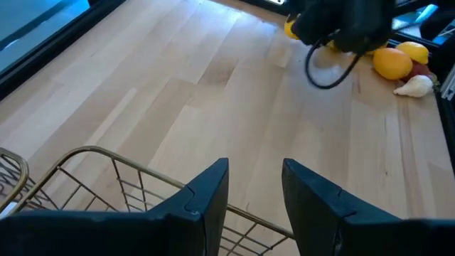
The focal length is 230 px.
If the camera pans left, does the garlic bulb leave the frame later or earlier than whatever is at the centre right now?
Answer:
Earlier
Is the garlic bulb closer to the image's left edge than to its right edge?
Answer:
No
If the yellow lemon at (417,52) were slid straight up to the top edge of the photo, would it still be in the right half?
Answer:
Yes
